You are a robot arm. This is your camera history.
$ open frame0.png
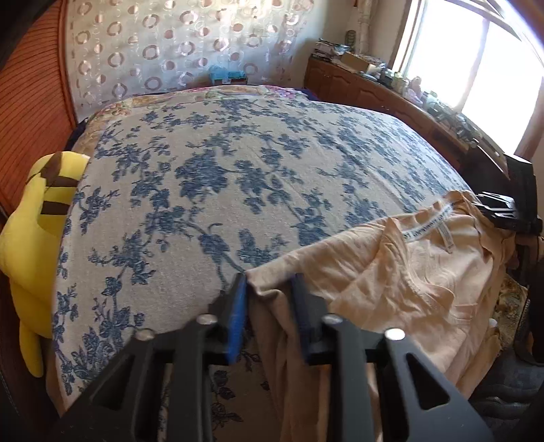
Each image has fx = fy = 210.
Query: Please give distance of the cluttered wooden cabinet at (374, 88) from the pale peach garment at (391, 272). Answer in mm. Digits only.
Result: 1724
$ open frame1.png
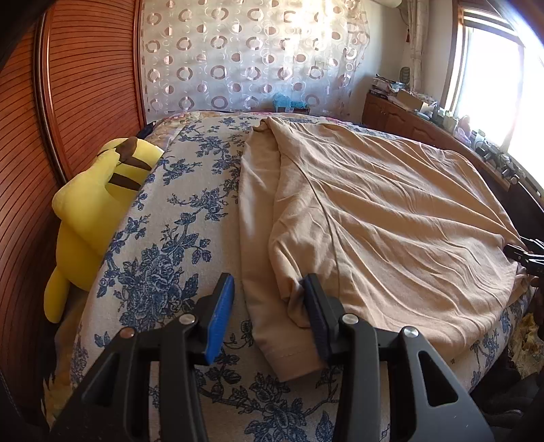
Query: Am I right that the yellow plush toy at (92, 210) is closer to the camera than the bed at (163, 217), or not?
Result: nope
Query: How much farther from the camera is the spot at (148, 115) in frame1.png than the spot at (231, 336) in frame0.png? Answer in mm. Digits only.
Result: 1537
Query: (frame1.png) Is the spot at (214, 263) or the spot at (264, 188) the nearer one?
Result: spot at (214, 263)
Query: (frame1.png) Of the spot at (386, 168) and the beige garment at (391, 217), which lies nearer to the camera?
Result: beige garment at (391, 217)
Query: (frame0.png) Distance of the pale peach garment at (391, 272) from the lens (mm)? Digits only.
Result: 115
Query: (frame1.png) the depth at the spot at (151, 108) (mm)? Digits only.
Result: 1572
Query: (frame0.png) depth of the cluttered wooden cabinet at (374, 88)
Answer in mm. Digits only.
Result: 1218
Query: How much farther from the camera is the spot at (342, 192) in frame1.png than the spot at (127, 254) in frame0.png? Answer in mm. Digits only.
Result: 50
